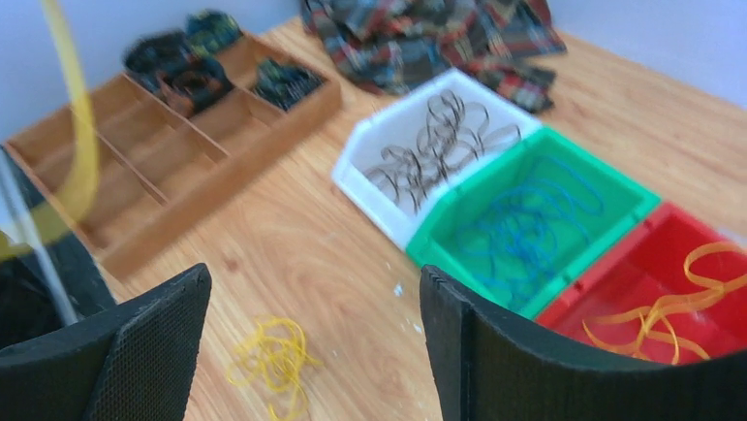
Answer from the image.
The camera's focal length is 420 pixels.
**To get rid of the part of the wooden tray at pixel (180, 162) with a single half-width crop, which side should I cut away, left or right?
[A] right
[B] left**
B

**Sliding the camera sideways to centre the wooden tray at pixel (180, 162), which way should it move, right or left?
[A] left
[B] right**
A

